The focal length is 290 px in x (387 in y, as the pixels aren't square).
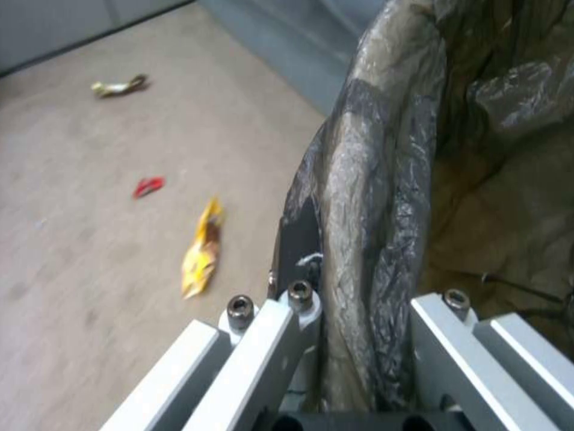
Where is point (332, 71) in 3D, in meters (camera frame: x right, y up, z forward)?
(0.103, 0.240, 0.663)

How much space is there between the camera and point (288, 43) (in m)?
0.731

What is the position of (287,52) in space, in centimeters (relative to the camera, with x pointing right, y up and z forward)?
(0.2, 31.0, 75.6)

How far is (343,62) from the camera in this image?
0.621 metres

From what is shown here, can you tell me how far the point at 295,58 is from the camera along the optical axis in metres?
0.744

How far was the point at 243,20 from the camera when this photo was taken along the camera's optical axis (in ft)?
2.800

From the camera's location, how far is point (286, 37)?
731 millimetres

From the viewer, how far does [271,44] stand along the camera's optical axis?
0.798 m

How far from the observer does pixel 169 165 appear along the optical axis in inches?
27.51

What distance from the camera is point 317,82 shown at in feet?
2.379

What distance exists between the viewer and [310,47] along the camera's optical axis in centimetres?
67.9
